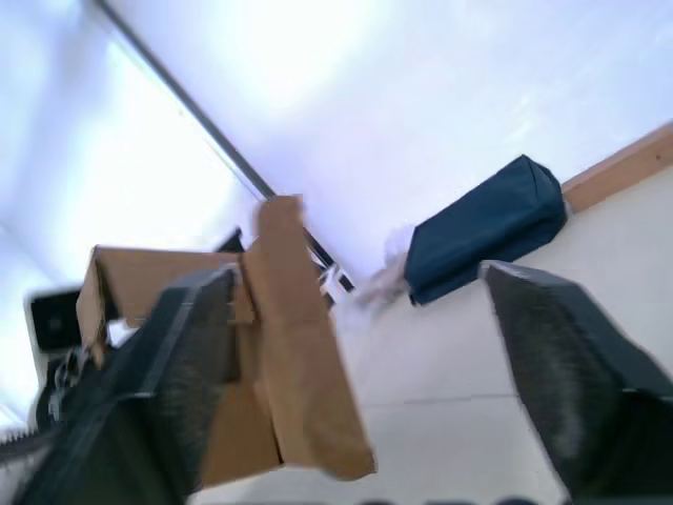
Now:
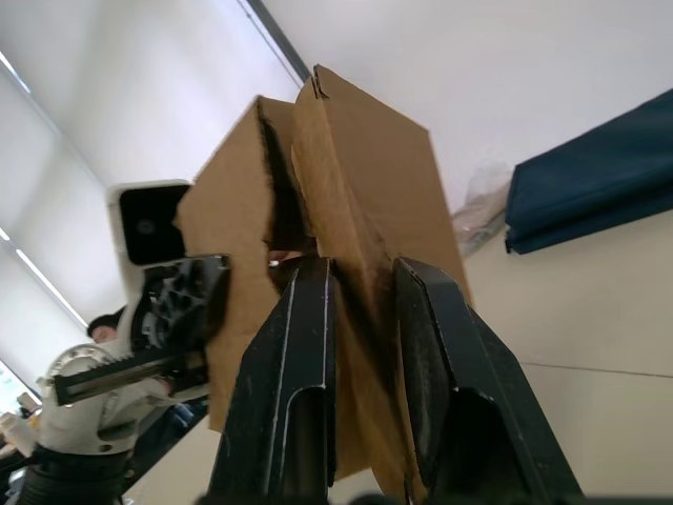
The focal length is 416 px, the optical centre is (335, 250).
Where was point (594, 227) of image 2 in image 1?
[471, 277]
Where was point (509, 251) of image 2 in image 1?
[414, 304]
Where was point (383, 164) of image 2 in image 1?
[169, 273]
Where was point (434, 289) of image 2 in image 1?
on the gripper
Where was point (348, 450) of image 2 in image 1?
on the gripper
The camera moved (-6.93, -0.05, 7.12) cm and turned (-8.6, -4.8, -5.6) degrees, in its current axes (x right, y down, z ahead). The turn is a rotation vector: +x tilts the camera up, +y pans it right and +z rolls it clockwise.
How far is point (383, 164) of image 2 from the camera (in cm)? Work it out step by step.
Same point in image 1: (169, 273)
Lens distortion: small
Without the rotation = (169, 273) rotated by (8.6, 4.8, 5.6) degrees = (209, 196)
Disparity in x = 209 - 383 = -174 px
Pixels from centre = 209 - 335 = -126 px
Depth = (focal length * move right - pixels from centre * move ahead) / disparity = (416 * (-6.93) - (-126) * 7.12) / (-174) = (-2882.88 - (-897.12)) / (-174) = -1985.76 / (-174) = 11.4 cm
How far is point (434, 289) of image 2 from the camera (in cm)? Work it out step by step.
Same point in image 1: it moves with the camera, so can't triangulate
Depth by eye: about 7.4 cm
